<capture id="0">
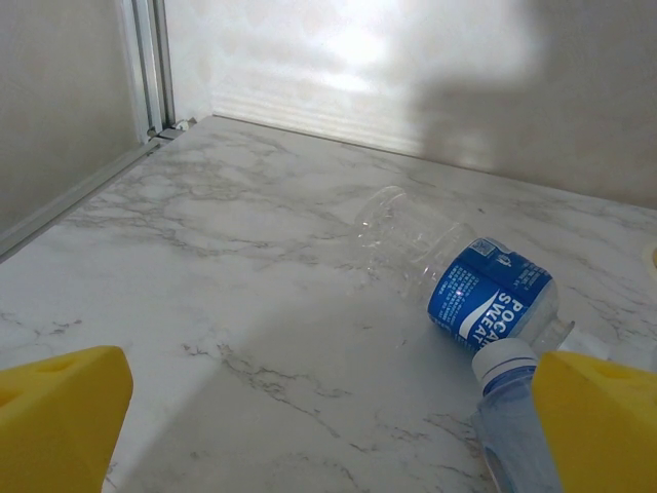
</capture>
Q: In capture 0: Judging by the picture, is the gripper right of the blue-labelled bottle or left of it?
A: Left
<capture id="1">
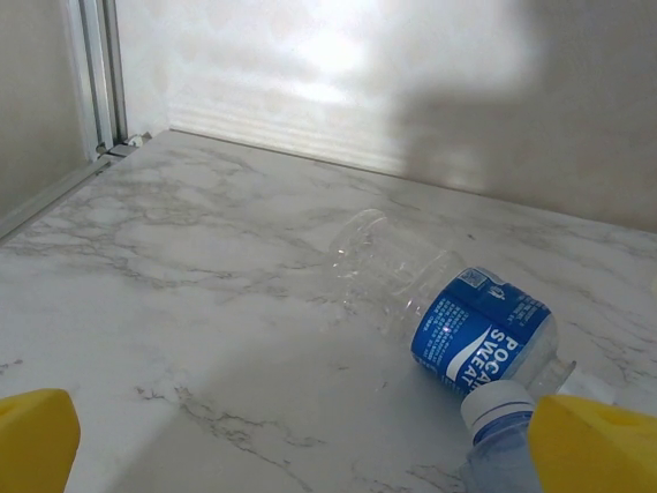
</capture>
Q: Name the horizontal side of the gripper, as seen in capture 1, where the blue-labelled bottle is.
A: Right
